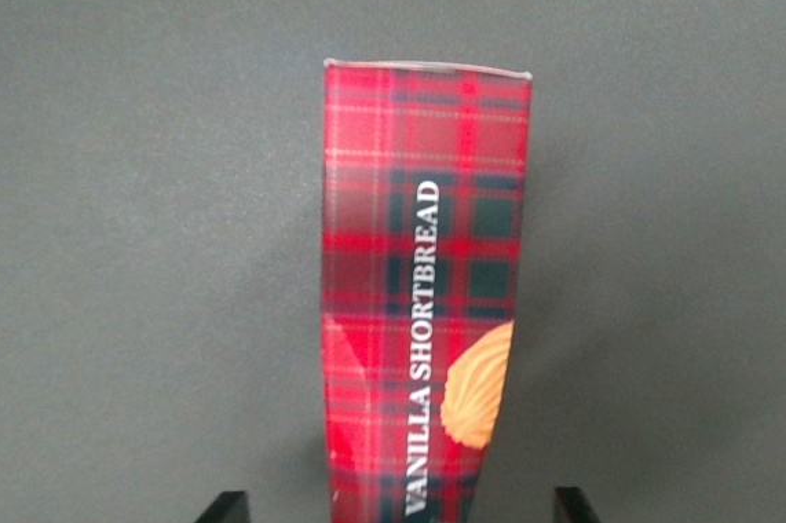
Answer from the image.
**In the wrist image, what vertical offset does the box at pixel (x=413, y=384) have from the end effector's pointing axis, in centimeters? Tell me briefly.**
5 centimeters up.

**Distance of the box at pixel (x=413, y=384) from the lens, in centimeters? Tell me briefly.**
Somewhere near 11 centimeters.

